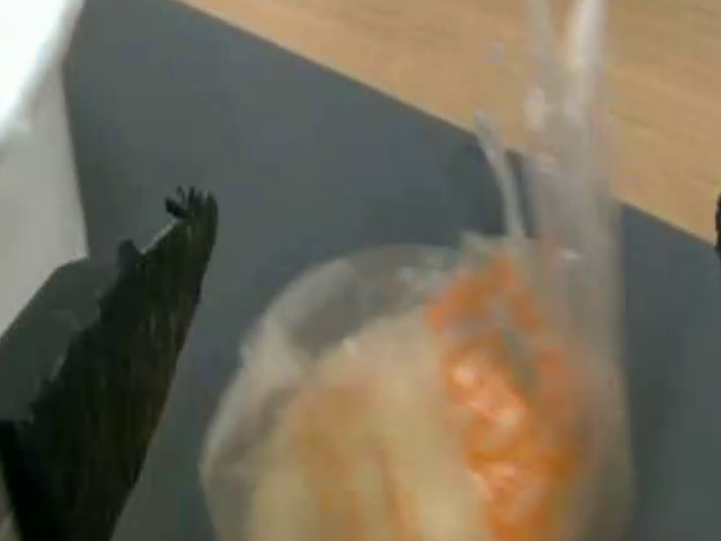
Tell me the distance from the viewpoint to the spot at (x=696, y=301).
Roughly 18.9 cm.

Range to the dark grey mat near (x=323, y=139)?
The camera is 24.3 cm from the dark grey mat near (x=323, y=139).

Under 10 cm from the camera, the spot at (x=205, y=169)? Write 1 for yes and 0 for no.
0

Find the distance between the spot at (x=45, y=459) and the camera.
About 7.9 cm.

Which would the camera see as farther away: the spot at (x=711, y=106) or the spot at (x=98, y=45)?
The spot at (x=98, y=45), I'd say.

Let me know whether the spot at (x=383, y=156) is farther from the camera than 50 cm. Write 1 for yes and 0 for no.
0

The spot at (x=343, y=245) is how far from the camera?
Estimated at 21.2 cm.

